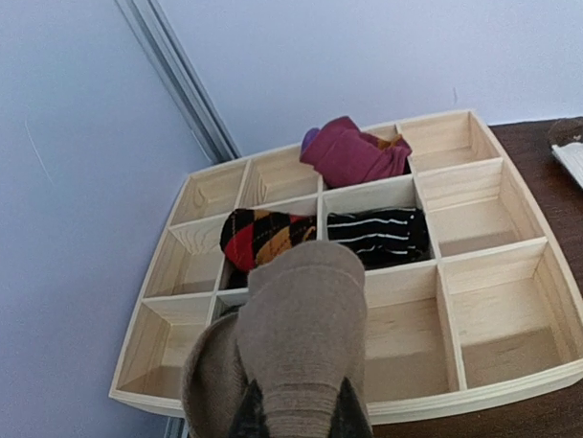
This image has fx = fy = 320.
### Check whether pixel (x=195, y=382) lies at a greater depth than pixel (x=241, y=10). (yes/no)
no

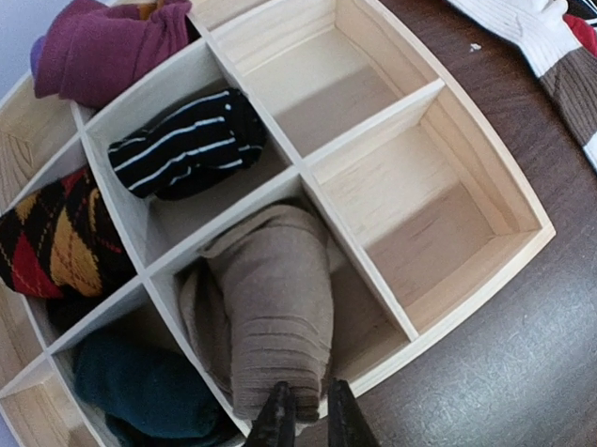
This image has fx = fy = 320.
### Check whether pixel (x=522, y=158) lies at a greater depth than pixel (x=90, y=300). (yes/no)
yes

